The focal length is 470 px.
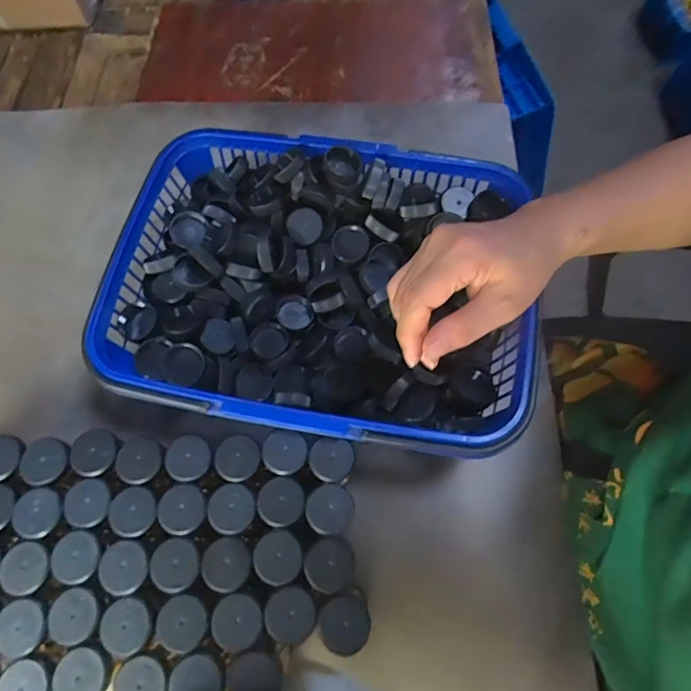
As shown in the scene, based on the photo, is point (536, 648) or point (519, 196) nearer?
point (536, 648)

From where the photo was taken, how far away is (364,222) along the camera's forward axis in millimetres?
439

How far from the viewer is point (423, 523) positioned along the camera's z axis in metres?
0.40

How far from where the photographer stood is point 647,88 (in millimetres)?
1265

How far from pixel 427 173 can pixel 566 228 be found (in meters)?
0.17

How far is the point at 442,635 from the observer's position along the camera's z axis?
1.216 feet

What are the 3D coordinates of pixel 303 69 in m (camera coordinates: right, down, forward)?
(-0.054, -0.356, 0.589)

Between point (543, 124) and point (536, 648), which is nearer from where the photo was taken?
point (536, 648)

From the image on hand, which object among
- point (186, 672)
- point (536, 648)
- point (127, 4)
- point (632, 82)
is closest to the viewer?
point (186, 672)

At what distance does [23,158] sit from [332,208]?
0.38 m

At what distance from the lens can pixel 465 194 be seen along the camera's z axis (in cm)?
43.1

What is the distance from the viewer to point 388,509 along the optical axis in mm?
403

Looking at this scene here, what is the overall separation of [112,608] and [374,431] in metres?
0.21

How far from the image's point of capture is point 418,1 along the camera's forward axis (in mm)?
644

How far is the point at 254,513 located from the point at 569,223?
0.29m

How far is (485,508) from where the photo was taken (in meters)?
0.41

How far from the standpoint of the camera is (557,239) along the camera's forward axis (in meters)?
0.29

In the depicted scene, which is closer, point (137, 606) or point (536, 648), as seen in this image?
point (137, 606)

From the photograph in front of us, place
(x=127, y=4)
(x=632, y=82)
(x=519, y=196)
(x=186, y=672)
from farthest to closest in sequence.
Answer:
1. (x=632, y=82)
2. (x=127, y=4)
3. (x=519, y=196)
4. (x=186, y=672)

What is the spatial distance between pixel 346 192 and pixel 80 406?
31.5 centimetres

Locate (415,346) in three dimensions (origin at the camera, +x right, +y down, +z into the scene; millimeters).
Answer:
(41, 0, 278)

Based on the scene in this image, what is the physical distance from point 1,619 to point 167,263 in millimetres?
283

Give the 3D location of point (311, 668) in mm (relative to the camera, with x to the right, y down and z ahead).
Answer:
(-23, 215, 320)
